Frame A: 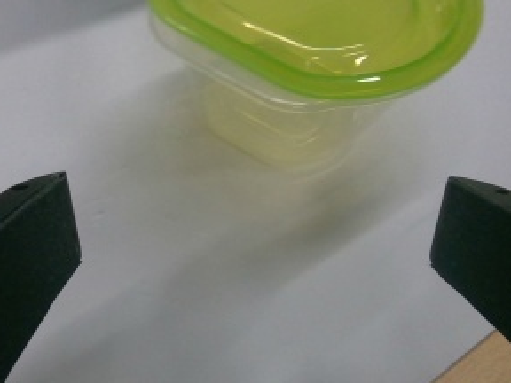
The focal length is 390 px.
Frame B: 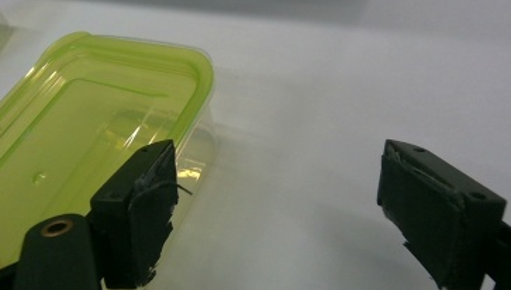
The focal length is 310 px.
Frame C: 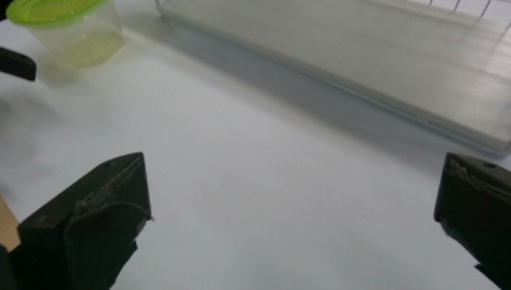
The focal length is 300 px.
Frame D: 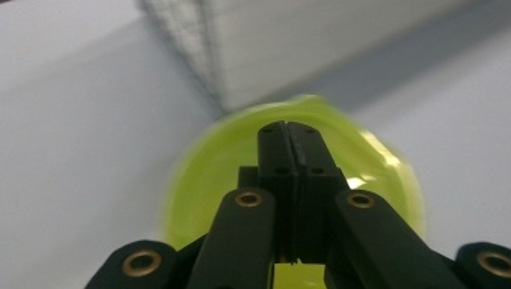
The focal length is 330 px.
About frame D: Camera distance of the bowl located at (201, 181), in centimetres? About 14.6 cm.
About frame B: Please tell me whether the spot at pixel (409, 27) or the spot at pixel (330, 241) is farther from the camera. The spot at pixel (409, 27).
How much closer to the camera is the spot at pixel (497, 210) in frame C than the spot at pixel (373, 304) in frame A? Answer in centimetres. 7.3 cm.
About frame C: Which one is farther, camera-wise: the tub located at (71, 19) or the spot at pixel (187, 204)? The tub located at (71, 19).
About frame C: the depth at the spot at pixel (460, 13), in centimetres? About 29.4 cm.
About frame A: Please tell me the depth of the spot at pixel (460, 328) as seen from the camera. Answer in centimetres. About 14.0 cm.
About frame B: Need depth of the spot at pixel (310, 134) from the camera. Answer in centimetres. About 16.1 cm.
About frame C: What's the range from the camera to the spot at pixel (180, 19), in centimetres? About 35.6 cm.
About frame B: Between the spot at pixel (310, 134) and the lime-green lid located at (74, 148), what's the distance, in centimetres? About 14.9 cm.
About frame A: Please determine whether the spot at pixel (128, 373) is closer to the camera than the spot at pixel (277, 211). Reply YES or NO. YES.
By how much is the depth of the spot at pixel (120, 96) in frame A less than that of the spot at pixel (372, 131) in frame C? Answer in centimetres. 6.6 cm.
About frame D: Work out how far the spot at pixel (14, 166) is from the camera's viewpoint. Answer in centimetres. About 22.3 cm.
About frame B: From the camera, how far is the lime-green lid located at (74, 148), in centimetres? About 19.4 cm.
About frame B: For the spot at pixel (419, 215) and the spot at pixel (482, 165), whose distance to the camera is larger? The spot at pixel (482, 165).
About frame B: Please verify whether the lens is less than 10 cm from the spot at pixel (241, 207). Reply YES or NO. NO.
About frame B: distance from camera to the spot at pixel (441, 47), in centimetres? About 17.0 cm.
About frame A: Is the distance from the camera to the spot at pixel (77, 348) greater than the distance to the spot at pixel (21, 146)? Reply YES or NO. NO.
